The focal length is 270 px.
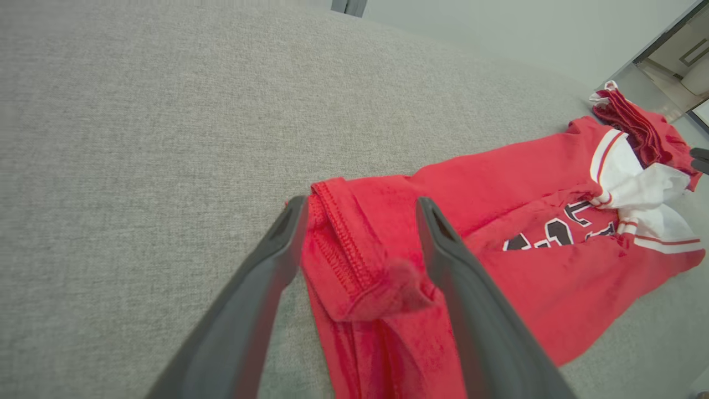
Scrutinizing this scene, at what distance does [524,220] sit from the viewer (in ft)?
0.66

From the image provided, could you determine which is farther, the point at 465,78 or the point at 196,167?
the point at 465,78

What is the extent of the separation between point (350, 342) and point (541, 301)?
135 mm

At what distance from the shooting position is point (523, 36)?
0.73 m

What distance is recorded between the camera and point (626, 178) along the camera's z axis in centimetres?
27.2

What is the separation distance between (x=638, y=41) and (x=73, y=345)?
1.36m

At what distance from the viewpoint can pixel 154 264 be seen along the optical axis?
0.12 meters

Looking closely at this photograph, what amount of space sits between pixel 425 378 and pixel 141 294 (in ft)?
0.45

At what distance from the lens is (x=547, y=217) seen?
21.7cm

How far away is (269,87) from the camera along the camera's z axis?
0.20 m

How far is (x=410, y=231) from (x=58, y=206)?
0.594ft

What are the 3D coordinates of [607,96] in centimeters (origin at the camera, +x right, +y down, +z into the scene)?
(39.1, -14.5, 39.8)

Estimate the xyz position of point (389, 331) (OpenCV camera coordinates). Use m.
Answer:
(0.018, 0.072, 0.135)

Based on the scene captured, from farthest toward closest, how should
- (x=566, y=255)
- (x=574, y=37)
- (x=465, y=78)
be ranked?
(x=574, y=37) → (x=465, y=78) → (x=566, y=255)

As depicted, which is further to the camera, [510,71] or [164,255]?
[510,71]

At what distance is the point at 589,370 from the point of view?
177mm

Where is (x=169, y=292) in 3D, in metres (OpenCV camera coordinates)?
(-0.083, 0.046, 0.117)

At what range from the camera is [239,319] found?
6.1cm

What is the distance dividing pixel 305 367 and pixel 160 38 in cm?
24.2

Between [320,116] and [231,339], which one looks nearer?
[231,339]

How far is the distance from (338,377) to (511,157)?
0.22m

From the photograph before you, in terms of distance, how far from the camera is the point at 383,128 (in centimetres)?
21.5

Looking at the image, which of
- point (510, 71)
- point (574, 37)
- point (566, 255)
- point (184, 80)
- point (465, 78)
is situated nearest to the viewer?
point (184, 80)
